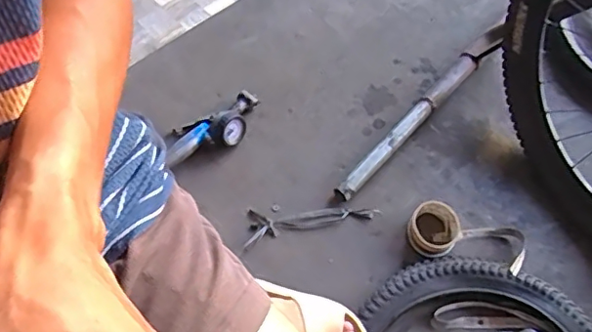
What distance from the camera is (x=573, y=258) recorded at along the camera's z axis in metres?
1.01

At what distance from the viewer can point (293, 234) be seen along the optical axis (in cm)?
100.8

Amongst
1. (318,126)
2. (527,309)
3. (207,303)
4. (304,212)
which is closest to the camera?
(207,303)

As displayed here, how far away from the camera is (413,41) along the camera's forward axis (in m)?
1.27

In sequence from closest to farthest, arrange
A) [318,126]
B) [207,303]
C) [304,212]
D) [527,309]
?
1. [207,303]
2. [527,309]
3. [304,212]
4. [318,126]

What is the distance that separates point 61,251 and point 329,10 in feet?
3.72

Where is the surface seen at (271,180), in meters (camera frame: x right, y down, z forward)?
(-0.047, 0.027, 1.063)

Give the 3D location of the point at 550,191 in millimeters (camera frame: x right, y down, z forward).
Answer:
(475, 48, 1048)

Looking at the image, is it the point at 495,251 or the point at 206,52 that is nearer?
the point at 495,251

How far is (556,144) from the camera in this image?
3.383 feet

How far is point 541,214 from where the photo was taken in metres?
1.03

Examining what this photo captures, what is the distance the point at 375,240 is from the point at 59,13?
0.77m

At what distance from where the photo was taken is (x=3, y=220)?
23.8 cm

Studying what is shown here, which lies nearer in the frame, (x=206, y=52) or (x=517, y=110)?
(x=517, y=110)

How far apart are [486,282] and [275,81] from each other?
57.7 centimetres

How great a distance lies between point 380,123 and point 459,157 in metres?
0.17

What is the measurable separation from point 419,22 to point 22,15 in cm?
113.0

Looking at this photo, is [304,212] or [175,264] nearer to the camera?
[175,264]

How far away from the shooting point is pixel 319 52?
1228mm

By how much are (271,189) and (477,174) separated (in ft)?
1.30

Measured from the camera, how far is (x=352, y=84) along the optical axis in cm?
119.1

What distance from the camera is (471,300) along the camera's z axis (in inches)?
36.91

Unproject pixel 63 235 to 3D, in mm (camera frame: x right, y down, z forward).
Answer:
(-100, 30, 241)
